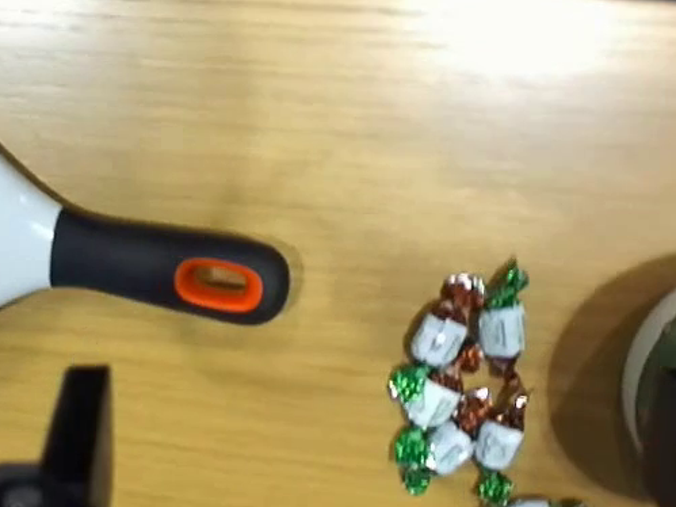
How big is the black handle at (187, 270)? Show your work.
Physical size: about 10.0 cm
Edge pixels: (53, 243), (287, 290)
Apparent size = sqrt((287 - 53)^2 + (290 - 243)^2) = 239 px
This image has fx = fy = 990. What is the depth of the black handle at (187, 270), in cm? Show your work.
Distance from the camera = focal length * physical size / apparent size = 990 * 10.0 / 239 = 41.4 cm
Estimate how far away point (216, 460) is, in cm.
47.1
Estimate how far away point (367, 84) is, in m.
0.426
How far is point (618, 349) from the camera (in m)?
0.449
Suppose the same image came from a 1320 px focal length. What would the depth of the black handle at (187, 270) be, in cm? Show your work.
Distance from the camera = focal length * physical size / apparent size = 1320 * 10.0 / 239 = 55.2 cm
